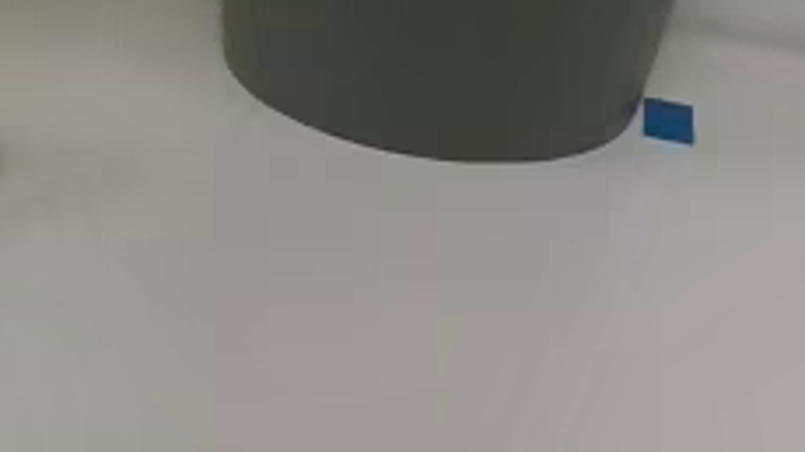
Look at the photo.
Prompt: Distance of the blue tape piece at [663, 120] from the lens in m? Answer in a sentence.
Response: The blue tape piece at [663, 120] sits 0.511 m from the camera.

